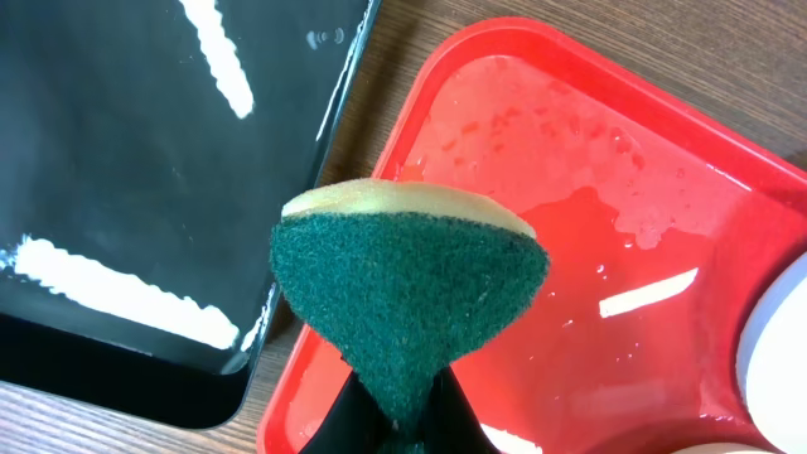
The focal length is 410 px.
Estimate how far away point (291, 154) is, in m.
0.209
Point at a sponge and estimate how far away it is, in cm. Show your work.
Position in the image: (410, 264)
Opposite edges: (333, 342), (461, 193)
Span in the image = √((461 − 333)² + (342 − 193)²) = 196 px
Real span ≈ 3.7 cm
Depth = focal length × real span ÷ span in the image = 410 × 3.7 ÷ 196 = 7.7 cm
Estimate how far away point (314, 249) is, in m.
0.073
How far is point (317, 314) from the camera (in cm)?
7.7
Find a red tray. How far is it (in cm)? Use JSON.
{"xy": [662, 207], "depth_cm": 22.9}
